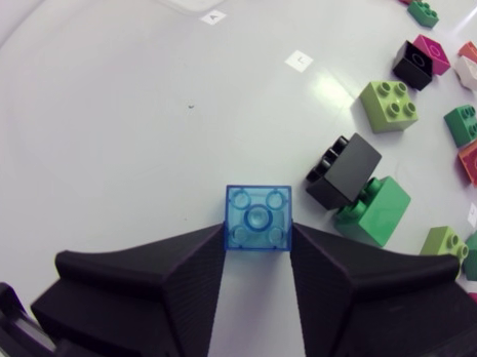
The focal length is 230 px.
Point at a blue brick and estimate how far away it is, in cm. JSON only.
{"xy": [259, 204], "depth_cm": 10.7}
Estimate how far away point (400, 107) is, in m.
0.131
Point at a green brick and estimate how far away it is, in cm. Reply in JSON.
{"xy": [391, 109], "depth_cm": 12.5}
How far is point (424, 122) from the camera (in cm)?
15.2
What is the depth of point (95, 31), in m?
0.160
